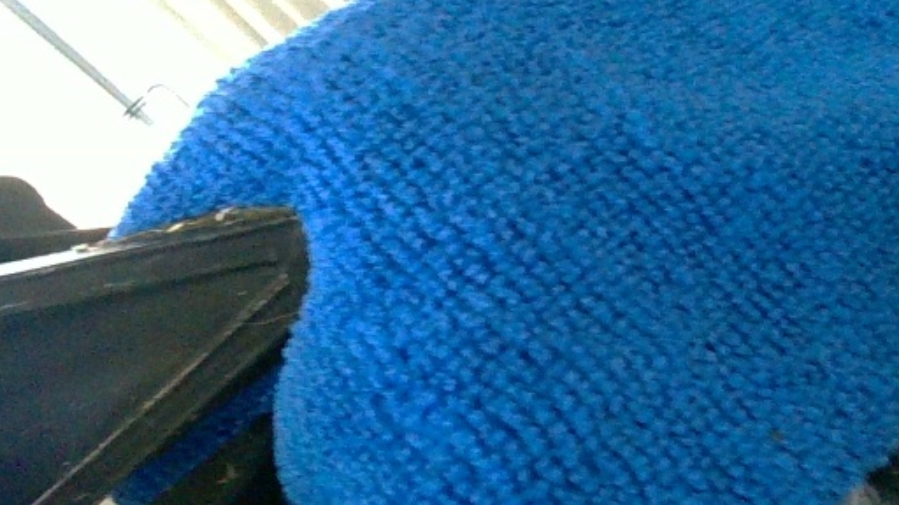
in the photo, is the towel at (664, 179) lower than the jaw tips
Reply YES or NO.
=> NO
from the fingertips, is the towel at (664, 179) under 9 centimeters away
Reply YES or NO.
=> YES
